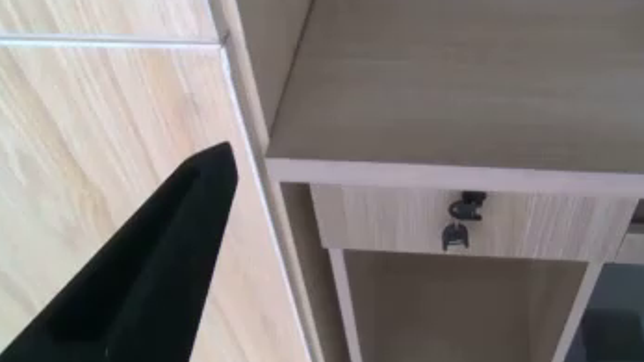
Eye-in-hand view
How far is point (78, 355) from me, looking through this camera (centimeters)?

8.4

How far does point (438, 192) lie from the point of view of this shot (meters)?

0.511

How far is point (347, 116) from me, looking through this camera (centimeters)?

53.0

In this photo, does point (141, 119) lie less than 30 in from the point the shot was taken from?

Yes.

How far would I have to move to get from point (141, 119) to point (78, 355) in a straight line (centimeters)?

42.7

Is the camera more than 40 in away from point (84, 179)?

No.

